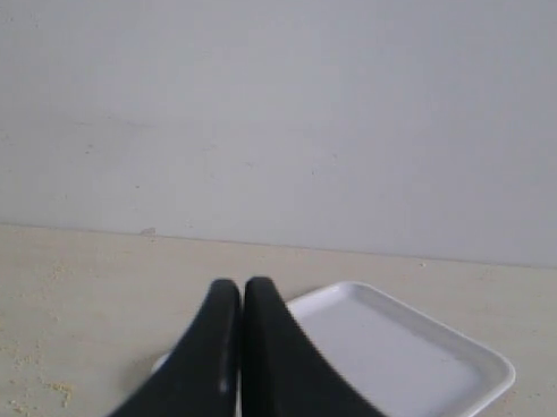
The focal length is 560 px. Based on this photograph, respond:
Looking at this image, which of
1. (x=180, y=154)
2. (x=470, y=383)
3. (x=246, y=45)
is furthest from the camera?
(x=180, y=154)

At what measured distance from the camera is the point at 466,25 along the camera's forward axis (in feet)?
1.949

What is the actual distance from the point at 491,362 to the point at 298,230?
0.273m

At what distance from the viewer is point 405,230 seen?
0.696 meters

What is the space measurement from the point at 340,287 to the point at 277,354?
1.761 ft

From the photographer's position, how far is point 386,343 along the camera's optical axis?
0.539 m

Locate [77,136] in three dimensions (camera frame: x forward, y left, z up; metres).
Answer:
(0.686, 0.252, 0.090)

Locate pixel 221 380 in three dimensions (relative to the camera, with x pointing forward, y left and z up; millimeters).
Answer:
(80, 8, -24)

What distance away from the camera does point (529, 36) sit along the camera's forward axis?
59.4 cm

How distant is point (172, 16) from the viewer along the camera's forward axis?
0.617 m

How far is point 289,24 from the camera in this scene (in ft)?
1.994

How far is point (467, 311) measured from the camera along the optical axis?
60.3 cm

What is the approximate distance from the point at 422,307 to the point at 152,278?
293 mm

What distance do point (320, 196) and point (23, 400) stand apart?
1.275 ft

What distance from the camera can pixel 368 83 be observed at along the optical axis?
62.6cm

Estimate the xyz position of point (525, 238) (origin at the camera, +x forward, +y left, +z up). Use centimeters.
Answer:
(68.6, -29.0, -3.4)

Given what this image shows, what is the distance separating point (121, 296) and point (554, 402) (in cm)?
40.5

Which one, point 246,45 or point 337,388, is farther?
point 246,45

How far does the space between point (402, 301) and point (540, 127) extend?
247 mm

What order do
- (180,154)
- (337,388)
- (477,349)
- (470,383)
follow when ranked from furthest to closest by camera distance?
1. (180,154)
2. (477,349)
3. (470,383)
4. (337,388)

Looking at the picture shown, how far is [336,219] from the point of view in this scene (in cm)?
69.9

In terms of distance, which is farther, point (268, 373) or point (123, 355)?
point (123, 355)

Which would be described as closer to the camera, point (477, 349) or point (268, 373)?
point (268, 373)
